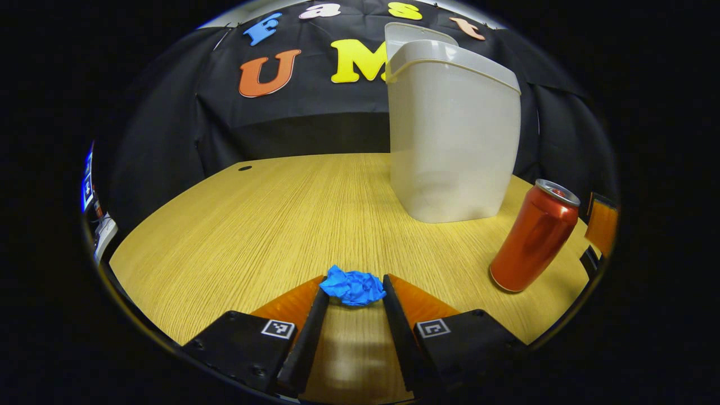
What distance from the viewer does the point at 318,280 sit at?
13.5cm

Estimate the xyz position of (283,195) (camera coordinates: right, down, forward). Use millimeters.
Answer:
(-137, -26, 313)

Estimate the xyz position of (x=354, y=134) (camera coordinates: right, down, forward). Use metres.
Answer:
(-0.013, -0.289, 0.575)

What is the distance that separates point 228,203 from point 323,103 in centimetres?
49.1

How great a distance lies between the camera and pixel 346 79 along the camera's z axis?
48.6 centimetres

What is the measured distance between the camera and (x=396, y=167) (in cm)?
29.1

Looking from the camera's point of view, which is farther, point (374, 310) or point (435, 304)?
point (374, 310)

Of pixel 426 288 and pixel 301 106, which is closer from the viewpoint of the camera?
pixel 426 288

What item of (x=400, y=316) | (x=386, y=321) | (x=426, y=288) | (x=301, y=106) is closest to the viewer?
(x=400, y=316)

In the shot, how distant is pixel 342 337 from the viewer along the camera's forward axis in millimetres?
100

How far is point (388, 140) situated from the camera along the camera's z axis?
58.7cm

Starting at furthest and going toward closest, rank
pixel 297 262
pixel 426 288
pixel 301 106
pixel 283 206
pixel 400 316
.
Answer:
pixel 301 106
pixel 283 206
pixel 297 262
pixel 426 288
pixel 400 316

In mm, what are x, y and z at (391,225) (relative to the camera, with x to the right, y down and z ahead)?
(45, 27, 232)

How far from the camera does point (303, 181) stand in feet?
1.232

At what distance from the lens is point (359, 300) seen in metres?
0.118

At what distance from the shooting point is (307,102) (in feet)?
1.698

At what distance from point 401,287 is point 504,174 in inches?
9.03

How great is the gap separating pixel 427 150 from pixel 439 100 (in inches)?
2.72

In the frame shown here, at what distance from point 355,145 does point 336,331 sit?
0.607 m

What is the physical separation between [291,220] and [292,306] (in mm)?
164

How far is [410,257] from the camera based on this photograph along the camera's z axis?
178mm

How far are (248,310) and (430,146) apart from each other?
0.262 metres
